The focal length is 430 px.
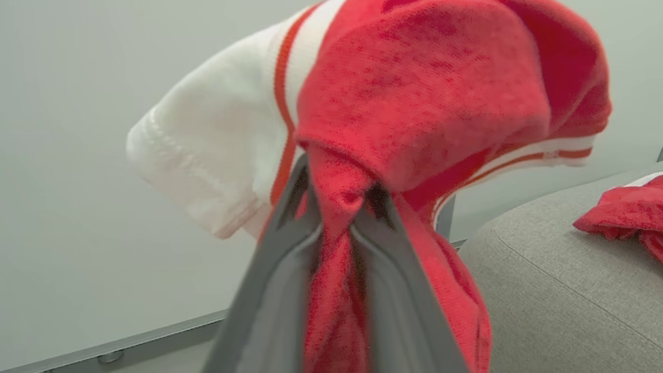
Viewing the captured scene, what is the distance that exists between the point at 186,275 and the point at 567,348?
49.9cm

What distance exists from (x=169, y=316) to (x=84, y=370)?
0.164 m

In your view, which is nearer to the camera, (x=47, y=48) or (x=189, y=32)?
(x=47, y=48)

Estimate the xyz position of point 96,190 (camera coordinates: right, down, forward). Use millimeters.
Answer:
(-290, 5, 522)

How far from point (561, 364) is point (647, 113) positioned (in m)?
1.053

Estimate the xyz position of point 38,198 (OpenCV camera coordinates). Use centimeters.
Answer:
(-34.4, 1.5, 49.2)

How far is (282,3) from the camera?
1.734ft

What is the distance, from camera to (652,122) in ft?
4.015

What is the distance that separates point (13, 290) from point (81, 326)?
0.108 metres

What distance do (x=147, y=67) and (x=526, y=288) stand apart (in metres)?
0.504

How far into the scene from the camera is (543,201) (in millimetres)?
609

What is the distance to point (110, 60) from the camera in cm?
45.9

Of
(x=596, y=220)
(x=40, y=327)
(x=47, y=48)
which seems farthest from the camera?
(x=40, y=327)

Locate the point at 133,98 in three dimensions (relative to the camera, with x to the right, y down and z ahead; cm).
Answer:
(-23.4, -10.4, 49.3)

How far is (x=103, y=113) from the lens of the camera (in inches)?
19.05

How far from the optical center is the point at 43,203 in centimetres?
49.7

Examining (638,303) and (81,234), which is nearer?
(638,303)

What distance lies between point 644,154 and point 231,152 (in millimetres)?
1525

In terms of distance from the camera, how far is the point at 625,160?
1.235 metres

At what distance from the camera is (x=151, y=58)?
0.481 meters

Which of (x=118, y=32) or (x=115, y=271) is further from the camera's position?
(x=115, y=271)

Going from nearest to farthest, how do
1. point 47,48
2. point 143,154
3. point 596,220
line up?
point 143,154 < point 47,48 < point 596,220

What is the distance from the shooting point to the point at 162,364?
70.4cm
